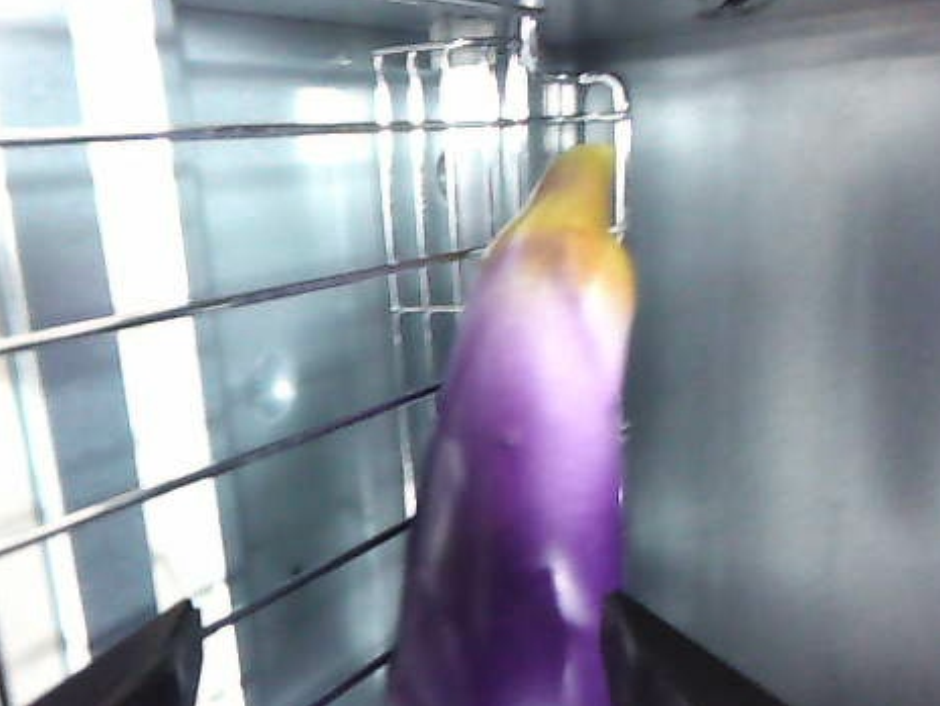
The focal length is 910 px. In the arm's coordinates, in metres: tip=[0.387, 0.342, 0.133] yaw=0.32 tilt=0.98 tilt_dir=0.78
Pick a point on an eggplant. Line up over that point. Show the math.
Eggplant: at (516, 591)
Where the gripper would land: (56, 562)
Gap right in the picture ≈ 0.013 m
Gap up in the picture ≈ 0.004 m
Picture right, in the arm's axes = (cos(yaw), sin(yaw)) = (cos(0.32), sin(0.32)) = (0.949, 0.315)
Picture up, in the arm's axes = (-sin(yaw), cos(yaw)) = (-0.315, 0.949)
Move = gap right · picture right + gap up · picture up = 0.013 · (0.949, 0.315) + 0.004 · (-0.315, 0.949) = (0.011, 0.008) m
Target = tip + move = (0.387, 0.342) + (0.011, 0.008) = (0.398, 0.350) m
Length of the move = √(0.011² + 0.008²) = 0.014 m
Lined up to begin with (within 0.02 m)? 0.014 < 0.02, so yes
